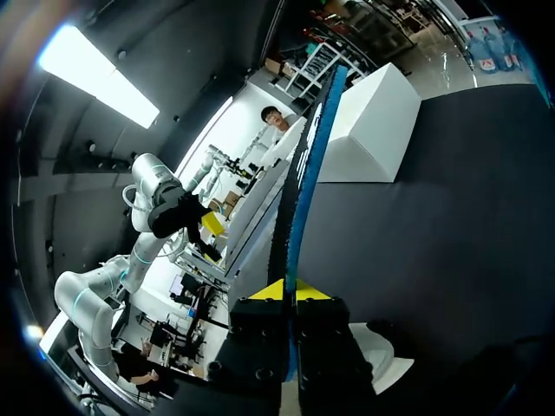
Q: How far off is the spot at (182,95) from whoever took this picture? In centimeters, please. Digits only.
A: 296.3
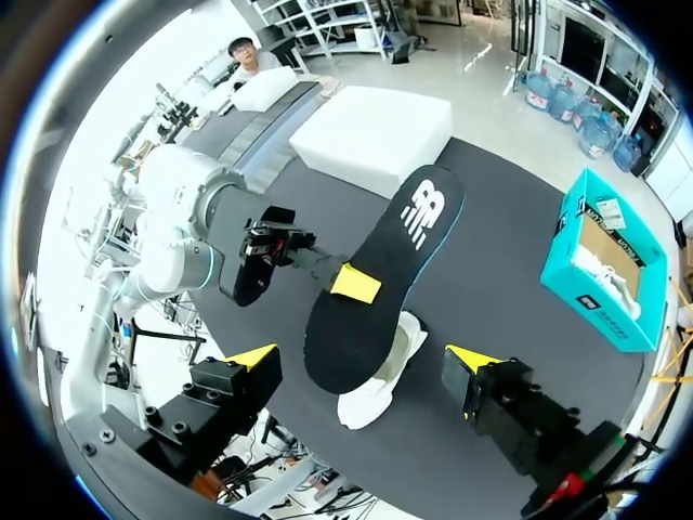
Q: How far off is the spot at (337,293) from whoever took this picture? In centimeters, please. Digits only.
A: 21.2
